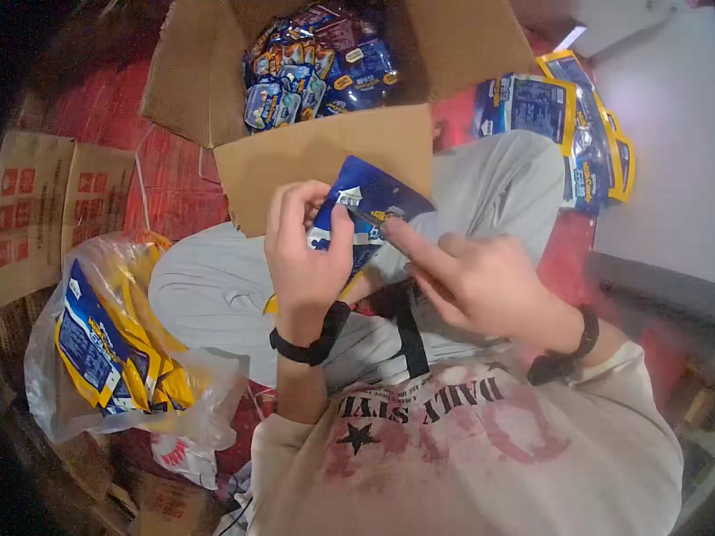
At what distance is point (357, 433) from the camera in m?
0.263

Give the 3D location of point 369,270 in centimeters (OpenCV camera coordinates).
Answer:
(2.0, 0.5, 47.5)

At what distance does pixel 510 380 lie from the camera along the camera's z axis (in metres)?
0.279

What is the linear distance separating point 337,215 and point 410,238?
74mm

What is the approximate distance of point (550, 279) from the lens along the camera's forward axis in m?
0.625

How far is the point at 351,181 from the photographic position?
10.64 inches

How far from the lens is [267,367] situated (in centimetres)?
37.5

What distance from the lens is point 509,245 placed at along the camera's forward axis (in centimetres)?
20.4

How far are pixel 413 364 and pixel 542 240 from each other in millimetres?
287

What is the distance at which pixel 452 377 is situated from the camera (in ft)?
1.024

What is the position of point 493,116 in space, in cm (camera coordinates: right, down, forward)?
(29.4, -35.1, 49.5)

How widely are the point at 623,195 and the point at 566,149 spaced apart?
21.6cm

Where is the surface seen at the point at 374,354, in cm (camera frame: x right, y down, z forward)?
(2.6, 14.5, 44.5)

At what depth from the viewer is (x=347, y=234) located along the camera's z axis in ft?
0.854

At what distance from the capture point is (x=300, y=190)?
0.242 m
